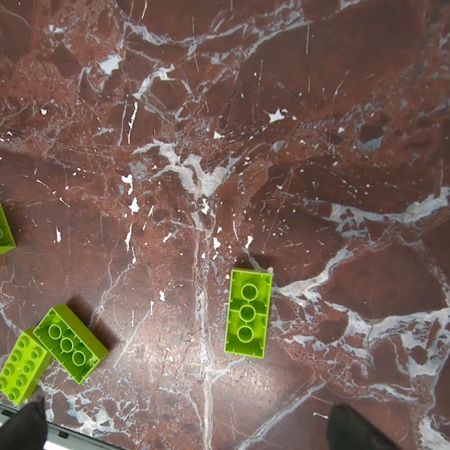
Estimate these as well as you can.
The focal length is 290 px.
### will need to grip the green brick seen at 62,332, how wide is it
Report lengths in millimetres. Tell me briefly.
39 mm

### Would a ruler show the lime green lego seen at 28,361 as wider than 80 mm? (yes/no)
No.

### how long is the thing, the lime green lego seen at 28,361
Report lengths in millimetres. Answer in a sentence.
It comes to about 61 mm.

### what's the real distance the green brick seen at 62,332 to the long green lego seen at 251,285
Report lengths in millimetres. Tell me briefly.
Best guess: 175 mm.

